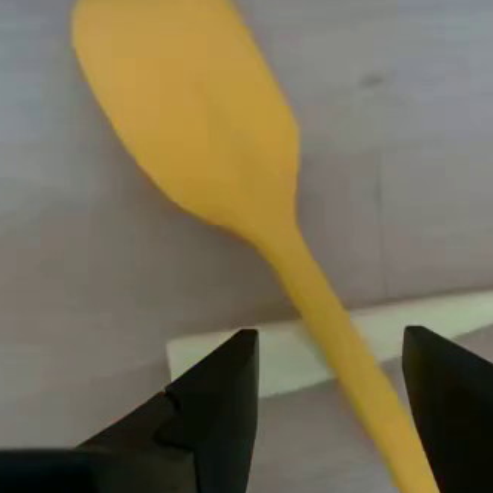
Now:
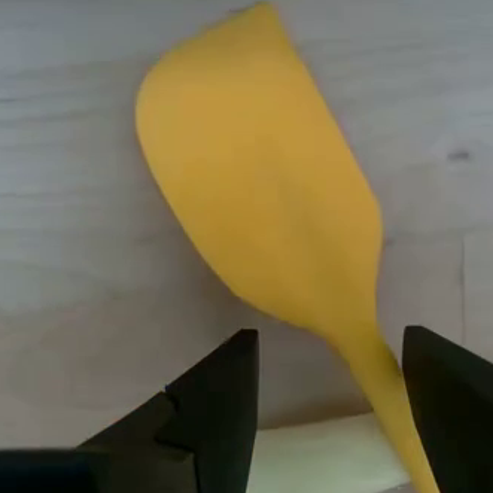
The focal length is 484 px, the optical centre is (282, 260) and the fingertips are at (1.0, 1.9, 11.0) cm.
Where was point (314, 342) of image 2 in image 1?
[245, 249]
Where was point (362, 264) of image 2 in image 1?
[283, 179]
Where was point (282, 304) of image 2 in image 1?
[216, 214]
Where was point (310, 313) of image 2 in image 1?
[240, 223]
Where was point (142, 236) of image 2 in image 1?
[79, 148]
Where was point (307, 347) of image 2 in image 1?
[236, 253]
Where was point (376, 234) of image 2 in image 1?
[295, 155]
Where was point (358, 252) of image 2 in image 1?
[279, 170]
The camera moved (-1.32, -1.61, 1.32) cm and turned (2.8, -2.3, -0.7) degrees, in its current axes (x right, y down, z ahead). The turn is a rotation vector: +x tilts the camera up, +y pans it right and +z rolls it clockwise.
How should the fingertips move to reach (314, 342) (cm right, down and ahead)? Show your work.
Match in image 1: (245, 249)
Lens distortion: small
With the camera's turn undone = (245, 249) rotated by (-2.8, 2.3, 0.7) degrees = (264, 272)
Parallax in y = 272 − 342 = -70 px
Pixels from centre = 272 − 260 = 12 px
Depth = (focal length × move down − pixels from centre × move ahead) / parallax = (484 × (-1.61) − 12 × 1.32) / (-70) = (-779.24 − 15.84) / (-70) = -795.08 / (-70) = 11.4 cm
Right of the camera = (x − centre x) × depth / focal length = (314 − 282) × 11.4 / 484 = 0.8 cm
Down from the camera = (y − centre y) × depth / focal length = (342 − 260) × 11.4 / 484 = 1.9 cm
Offset = (right, down, depth) − fingertips = (0.8, 1.9, 11.4) − (1.0, 1.9, 11.0) = (-0.2, 0.0, 0.4) cm
Between the fingers? yes
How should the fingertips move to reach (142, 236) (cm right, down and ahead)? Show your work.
Match in image 1: (79, 148)
Lens distortion: small
With the camera's turn undone = (79, 148) rotated by (-2.8, 2.3, 0.7) degrees = (105, 172)
Parallax in y = 172 − 236 = -64 px
Pixels from centre = 172 − 260 = -88 px
Depth = (focal length × move down − pixels from centre × move ahead) / parallax = (484 × (-1.61) − (-88) × 1.32) / (-64) = (-779.24 − (-116.16)) / (-64) = -663.08 / (-64) = 10.4 cm
Right of the camera = (x − centre x) × depth / focal length = (142 − 282) × 10.4 / 484 = -3.0 cm
Down from the camera = (y − centre y) × depth / focal length = (236 − 260) × 10.4 / 484 = -0.5 cm
Offset = (right, down, depth) − fingertips = (-3.0, -0.5, 10.4) − (1.0, 1.9, 11.0) = (-4.0, -2.4, -0.6) cm
Between the fingers? no
